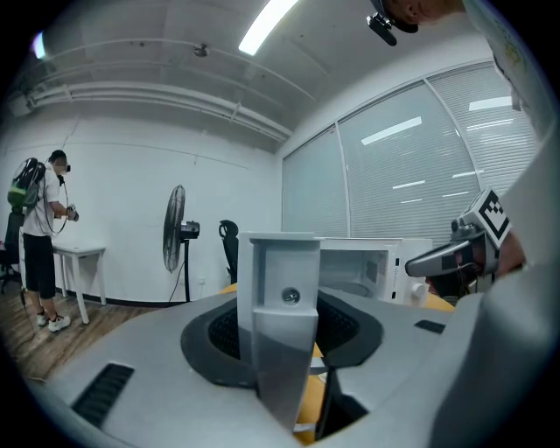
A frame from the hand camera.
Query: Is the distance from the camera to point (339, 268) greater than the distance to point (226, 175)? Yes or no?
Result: no
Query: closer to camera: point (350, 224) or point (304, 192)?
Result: point (350, 224)
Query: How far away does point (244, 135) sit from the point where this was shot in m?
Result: ~2.11 meters
